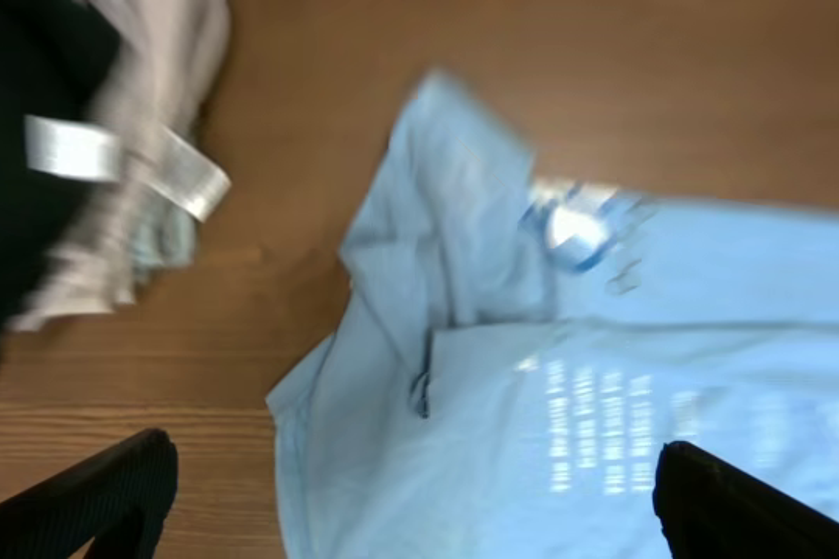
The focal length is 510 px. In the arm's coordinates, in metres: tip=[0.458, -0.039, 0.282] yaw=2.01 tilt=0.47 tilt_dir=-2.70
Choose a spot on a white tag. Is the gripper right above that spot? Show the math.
White tag: at (73, 149)
Going straight down, the gripper lands at: (418, 332)
Gap right in the image ~ -0.181 m
Gap up in the image ~ 0.104 m
Image right, in the arm's axes = (cos(yaw), sin(yaw)) = (cos(2.01), sin(2.01)) = (-0.425, 0.905)
Image up, in the arm's axes = (-sin(yaw), cos(yaw)) = (-0.905, -0.425)
Move = gap right * image right + gap up * image up = -0.181 * (-0.425, 0.905) + 0.104 * (-0.905, -0.425) = (-0.017, -0.208) m
New position = tip + move = (0.458, -0.039) + (-0.017, -0.208) = (0.441, -0.247) m
Length of the move = sqrt((-0.017)**2 + (-0.208)**2) = 0.209 m
Lined up (within 0.02 m)? 0.209 >= 0.02, so no
